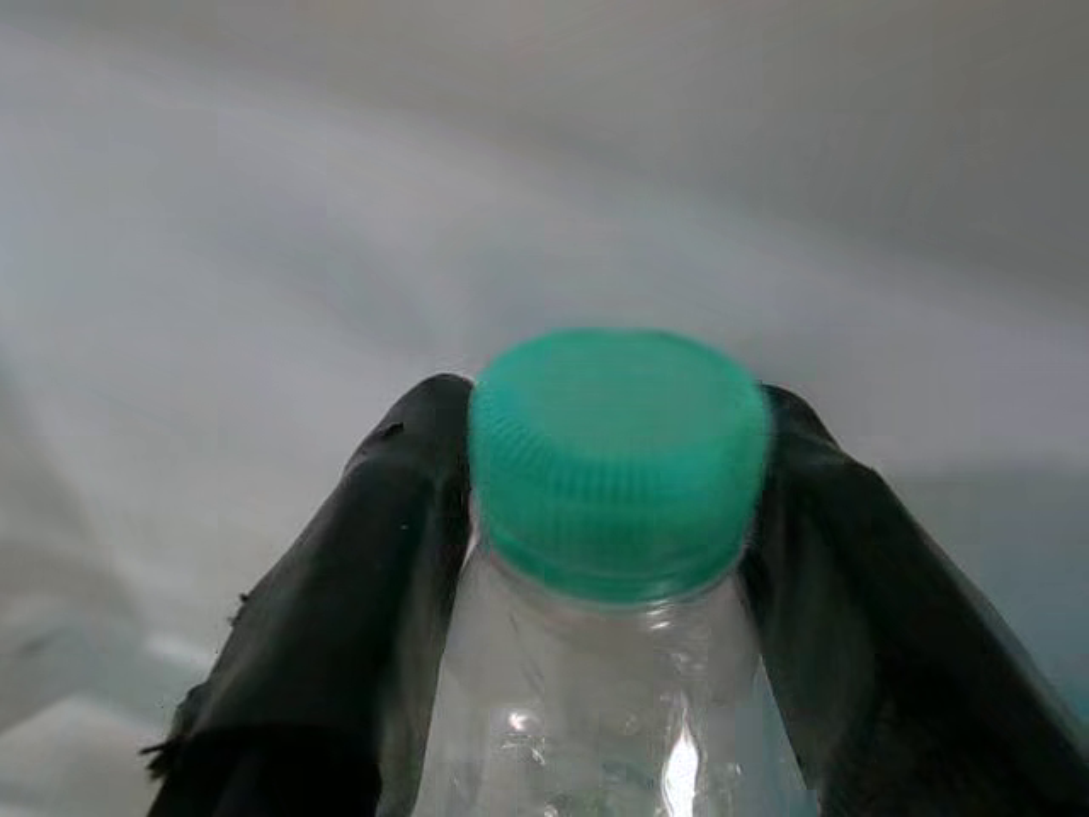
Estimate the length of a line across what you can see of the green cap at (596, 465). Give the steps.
Physical size ~ 3.0 cm
Endpoints: (472, 465), (763, 465)
Size in the image = 763 - 472 = 291 px
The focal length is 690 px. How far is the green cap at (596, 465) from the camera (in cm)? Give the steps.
Distance = focal length * physical size / size in the image = 690 * 3.0 / 291 = 7.1 cm
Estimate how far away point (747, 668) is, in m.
0.081
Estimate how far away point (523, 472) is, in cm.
6.7
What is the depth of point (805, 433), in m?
0.079
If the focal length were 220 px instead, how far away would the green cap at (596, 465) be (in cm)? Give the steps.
Distance = focal length * physical size / size in the image = 220 * 3.0 / 291 = 2.3 cm
